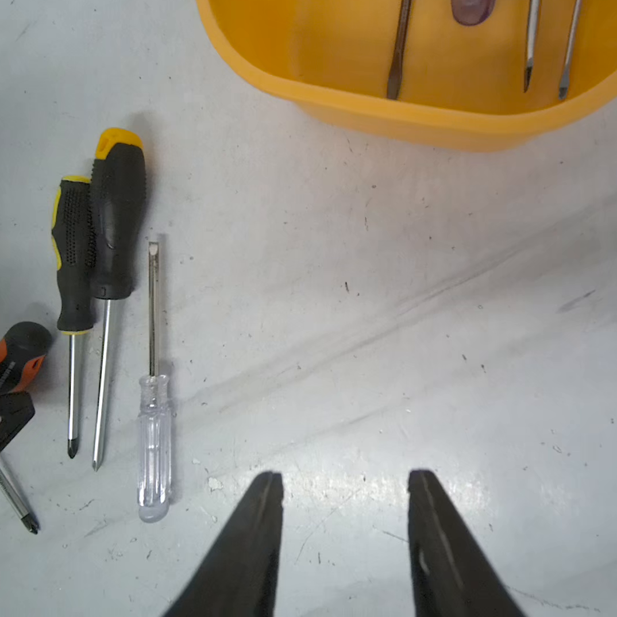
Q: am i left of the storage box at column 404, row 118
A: Yep.
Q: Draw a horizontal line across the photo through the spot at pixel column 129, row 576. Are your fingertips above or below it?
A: The fingertips appear above the spot at pixel column 129, row 576 in the photo.
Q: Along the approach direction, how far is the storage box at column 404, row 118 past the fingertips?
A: Roughly 0.075 m ahead of the tips.
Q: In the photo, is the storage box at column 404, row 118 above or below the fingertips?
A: In the photo, the storage box at column 404, row 118 is above the fingertips.
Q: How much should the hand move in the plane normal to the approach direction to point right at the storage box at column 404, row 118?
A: Move the gripper 0.019 m right and 0.073 m up.
